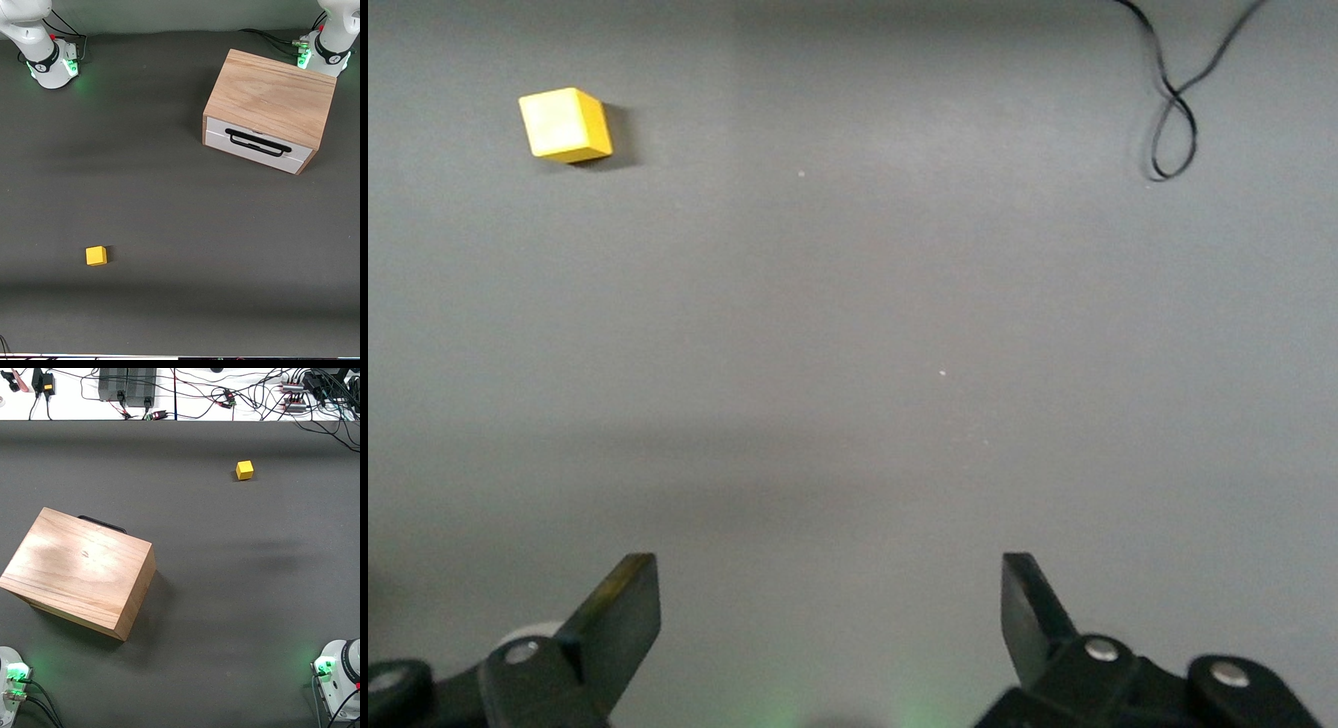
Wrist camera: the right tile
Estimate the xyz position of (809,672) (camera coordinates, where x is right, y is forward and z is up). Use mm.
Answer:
(-53, 650, -342)

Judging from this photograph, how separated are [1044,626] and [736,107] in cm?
53.3

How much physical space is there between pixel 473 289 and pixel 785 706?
0.556 m

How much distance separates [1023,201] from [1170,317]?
183 mm

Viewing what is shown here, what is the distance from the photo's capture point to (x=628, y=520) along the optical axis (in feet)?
2.029

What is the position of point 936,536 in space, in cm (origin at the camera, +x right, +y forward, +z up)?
(8.4, 61.4, -17.8)

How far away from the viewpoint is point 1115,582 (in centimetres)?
62.0

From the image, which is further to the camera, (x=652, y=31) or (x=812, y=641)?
(x=812, y=641)

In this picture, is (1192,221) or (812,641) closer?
(1192,221)

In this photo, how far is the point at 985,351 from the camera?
575 mm

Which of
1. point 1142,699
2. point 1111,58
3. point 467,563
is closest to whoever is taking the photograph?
point 1142,699

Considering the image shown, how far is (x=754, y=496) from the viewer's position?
61.0cm

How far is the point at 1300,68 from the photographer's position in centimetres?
51.9

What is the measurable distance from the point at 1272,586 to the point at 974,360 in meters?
0.407

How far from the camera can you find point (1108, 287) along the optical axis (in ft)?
1.837

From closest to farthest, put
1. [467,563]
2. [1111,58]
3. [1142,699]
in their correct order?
[1142,699]
[1111,58]
[467,563]

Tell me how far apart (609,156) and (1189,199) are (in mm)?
543

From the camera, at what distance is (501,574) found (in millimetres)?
634

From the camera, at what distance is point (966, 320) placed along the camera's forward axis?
0.570m

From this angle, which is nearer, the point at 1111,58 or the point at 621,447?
the point at 1111,58

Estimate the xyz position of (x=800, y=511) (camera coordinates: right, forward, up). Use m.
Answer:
(-0.059, 0.612, -0.152)

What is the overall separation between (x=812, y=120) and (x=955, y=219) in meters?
0.160

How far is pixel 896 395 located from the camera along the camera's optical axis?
1.921 feet
